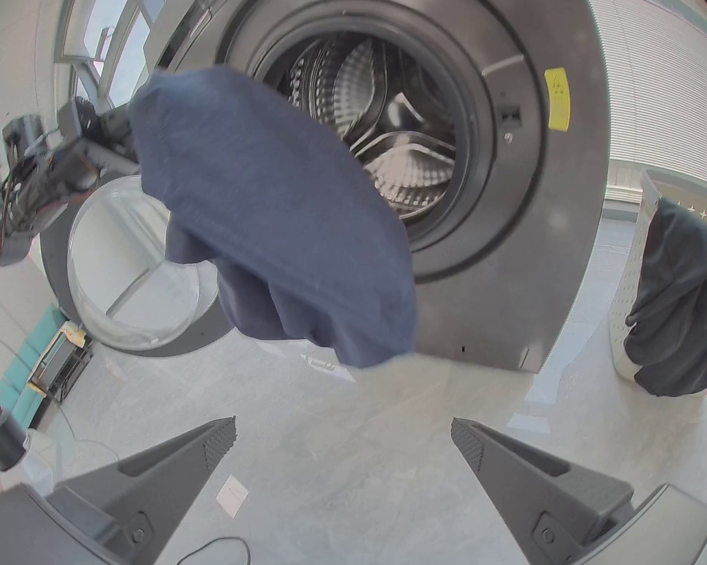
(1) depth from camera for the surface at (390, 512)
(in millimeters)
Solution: Approx. 298 millimetres
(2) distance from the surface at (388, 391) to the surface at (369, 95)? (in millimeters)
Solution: Approx. 659 millimetres
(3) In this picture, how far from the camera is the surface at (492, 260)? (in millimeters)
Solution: Approx. 278 millimetres
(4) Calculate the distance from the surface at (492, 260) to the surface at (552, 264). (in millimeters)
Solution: Approx. 77 millimetres
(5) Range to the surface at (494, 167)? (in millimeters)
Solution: Approx. 212 millimetres
